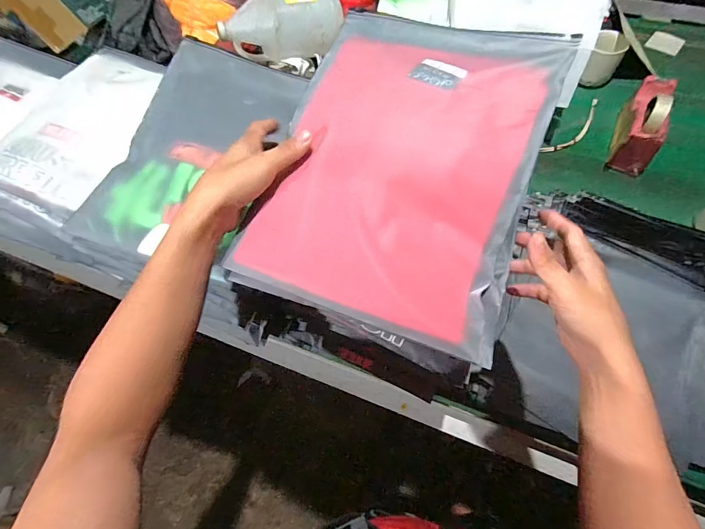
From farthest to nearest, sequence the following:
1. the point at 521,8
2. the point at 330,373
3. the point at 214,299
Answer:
the point at 521,8
the point at 330,373
the point at 214,299

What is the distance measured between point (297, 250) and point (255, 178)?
79mm

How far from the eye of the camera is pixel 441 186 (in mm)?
332

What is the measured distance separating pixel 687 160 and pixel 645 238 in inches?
14.45

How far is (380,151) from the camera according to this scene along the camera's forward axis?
34.6 cm

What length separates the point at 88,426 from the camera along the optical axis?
11.69 inches

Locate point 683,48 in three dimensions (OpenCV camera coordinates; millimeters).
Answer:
(920, -603, 984)

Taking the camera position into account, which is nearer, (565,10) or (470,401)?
(470,401)

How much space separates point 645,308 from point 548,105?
1.530ft

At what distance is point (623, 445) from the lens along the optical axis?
0.30m

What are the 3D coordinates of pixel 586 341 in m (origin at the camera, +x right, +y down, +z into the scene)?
(0.201, 0.066, 0.309)

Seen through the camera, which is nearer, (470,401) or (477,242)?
(477,242)

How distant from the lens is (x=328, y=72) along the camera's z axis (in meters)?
0.40

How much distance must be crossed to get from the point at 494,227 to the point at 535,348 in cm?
35.1

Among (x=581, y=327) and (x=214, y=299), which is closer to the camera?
(x=581, y=327)

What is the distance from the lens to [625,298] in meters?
0.62

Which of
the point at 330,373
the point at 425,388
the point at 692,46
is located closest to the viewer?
the point at 425,388

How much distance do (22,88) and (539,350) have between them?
1132 millimetres

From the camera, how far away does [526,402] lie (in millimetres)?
558

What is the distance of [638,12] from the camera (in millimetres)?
1099

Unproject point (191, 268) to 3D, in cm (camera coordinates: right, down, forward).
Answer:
(-15.0, 0.3, 33.7)

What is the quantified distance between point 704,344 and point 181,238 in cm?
78.1

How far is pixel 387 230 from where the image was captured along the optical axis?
0.33 m
